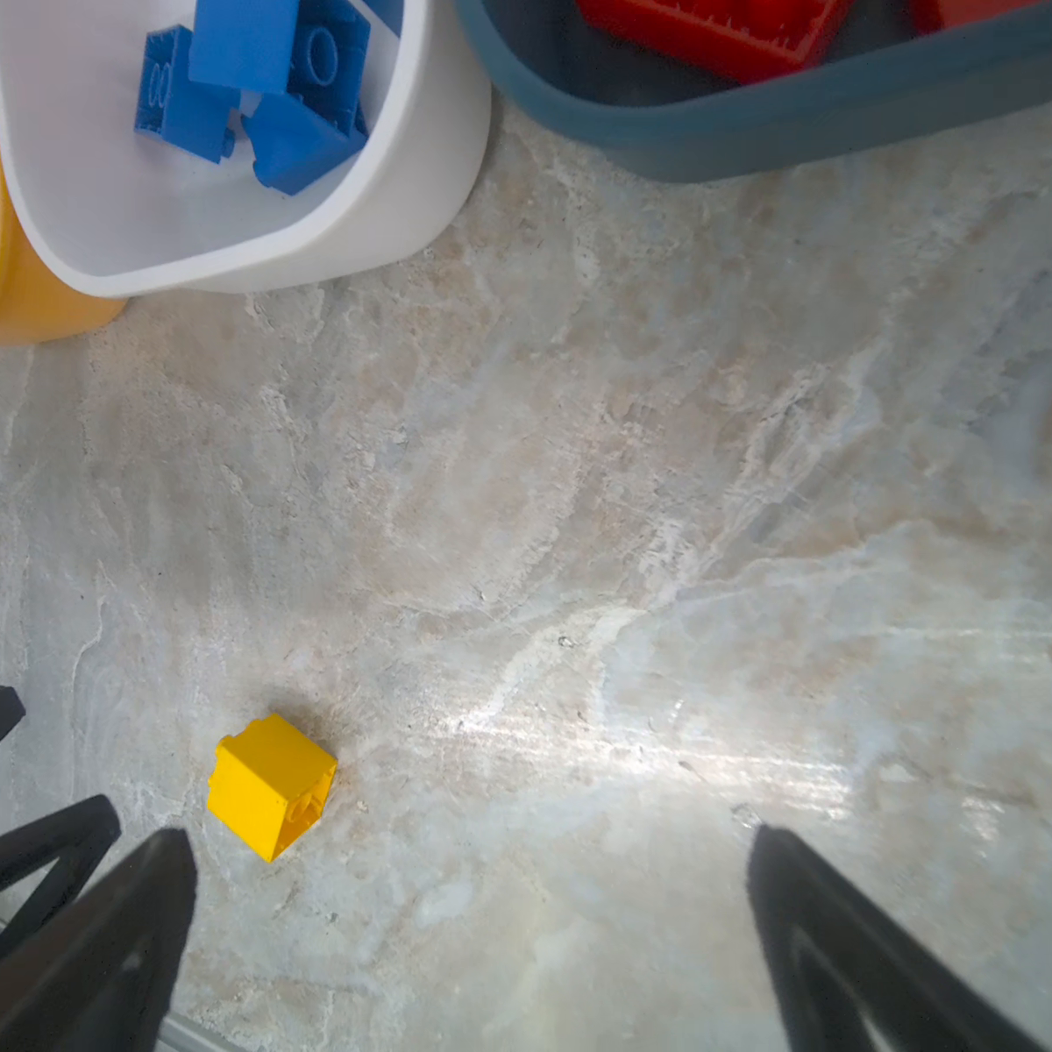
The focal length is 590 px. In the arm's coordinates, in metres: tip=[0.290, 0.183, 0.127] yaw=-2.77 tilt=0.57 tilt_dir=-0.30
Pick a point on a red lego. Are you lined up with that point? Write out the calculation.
Red lego: at (753, 41)
Spot straight below the gripper: (619, 647)
Gap right in the picture ≈ 0.033 m
Gap up in the picture ≈ 0.147 m
Picture right, in the arm's axes = (cos(yaw), sin(yaw)) = (cos(-2.77), sin(-2.77)) = (-0.932, -0.363)
Picture up, in the arm's axes = (-sin(yaw), cos(yaw)) = (0.363, -0.932)
Move = gap right × picture right + gap up × picture up = 0.033 × (-0.932, -0.363) + 0.147 × (0.363, -0.932) = (0.023, -0.149) m
New position = tip + move = (0.290, 0.183) + (0.023, -0.149) = (0.313, 0.034) m
Length of the move = √(0.023² + (-0.149)²) = 0.151 m
Lined up (within 0.02 m)? 0.151 ≥ 0.02, so no
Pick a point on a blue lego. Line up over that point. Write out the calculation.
Blue lego: at (180, 111)
Spot straight below the gripper: (619, 647)
Gap right in the picture ≈ -0.140 m
Gap up in the picture ≈ 0.165 m
Picture right, in the arm's axes = (cos(yaw), sin(yaw)) = (cos(-2.77), sin(-2.77)) = (-0.932, -0.363)
Picture up, in the arm's axes = (-sin(yaw), cos(yaw)) = (0.363, -0.932)
Move = gap right × picture right + gap up × picture up = -0.140 × (-0.932, -0.363) + 0.165 × (0.363, -0.932) = (0.190, -0.103) m
New position = tip + move = (0.290, 0.183) + (0.190, -0.103) = (0.480, 0.080) m
Length of the move = √(0.190² + (-0.103)²) = 0.216 m
Lined up already (within 0.02 m)? 0.216 ≥ 0.02, so no
